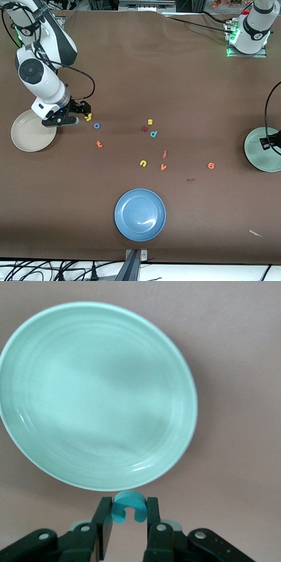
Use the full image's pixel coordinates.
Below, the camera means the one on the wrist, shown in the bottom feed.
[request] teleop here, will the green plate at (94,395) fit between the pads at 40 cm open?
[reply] Yes
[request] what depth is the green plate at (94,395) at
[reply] Looking through the camera, the green plate at (94,395) is about 23.7 cm away.
